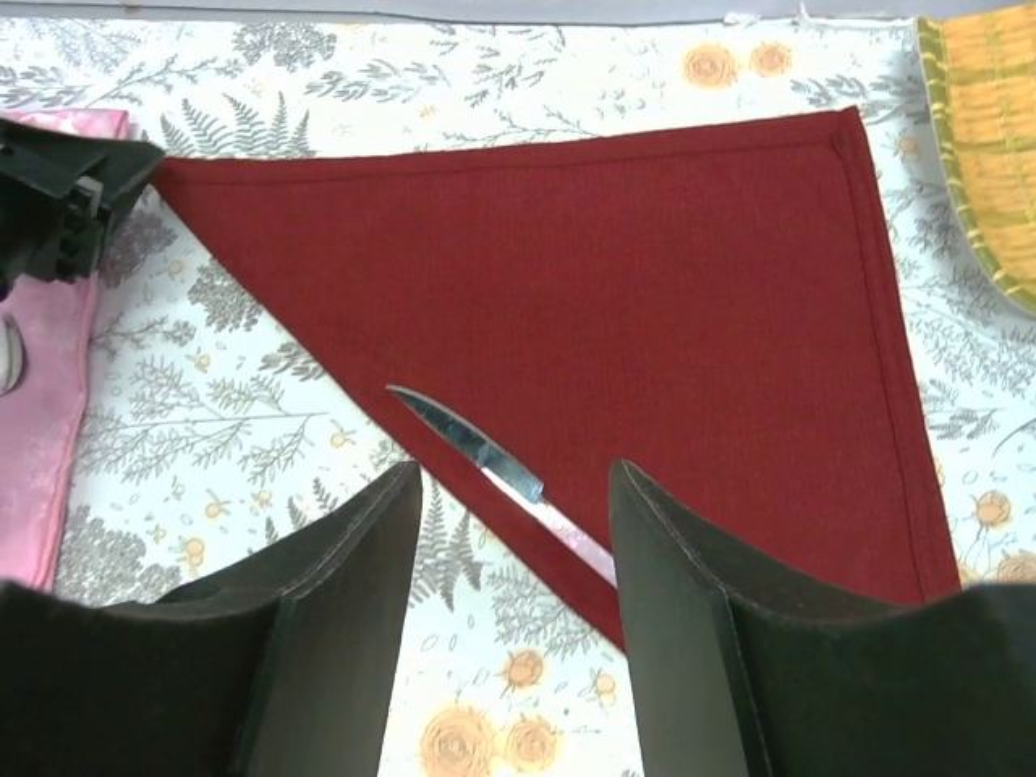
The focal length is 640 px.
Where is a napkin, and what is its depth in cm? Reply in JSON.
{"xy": [670, 300], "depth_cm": 38.8}
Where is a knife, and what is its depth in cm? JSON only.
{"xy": [494, 462], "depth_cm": 37.4}
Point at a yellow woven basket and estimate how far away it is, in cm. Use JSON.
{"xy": [976, 57], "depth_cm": 37.9}
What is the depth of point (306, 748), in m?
0.074
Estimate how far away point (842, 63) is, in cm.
41.5
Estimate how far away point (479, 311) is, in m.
0.398
